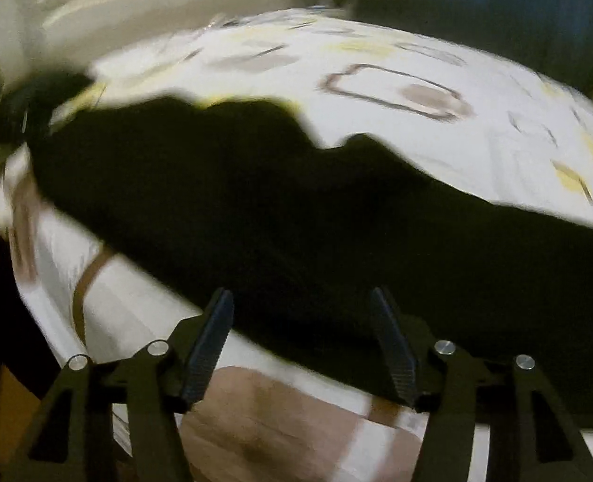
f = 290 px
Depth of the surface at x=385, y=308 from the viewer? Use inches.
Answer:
4.0
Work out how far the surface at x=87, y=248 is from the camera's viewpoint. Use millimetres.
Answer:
180
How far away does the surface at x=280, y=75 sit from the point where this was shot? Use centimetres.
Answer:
42.8
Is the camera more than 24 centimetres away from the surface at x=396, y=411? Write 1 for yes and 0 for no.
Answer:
0
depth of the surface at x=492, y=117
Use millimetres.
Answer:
353
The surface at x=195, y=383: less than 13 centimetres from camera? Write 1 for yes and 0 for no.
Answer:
1
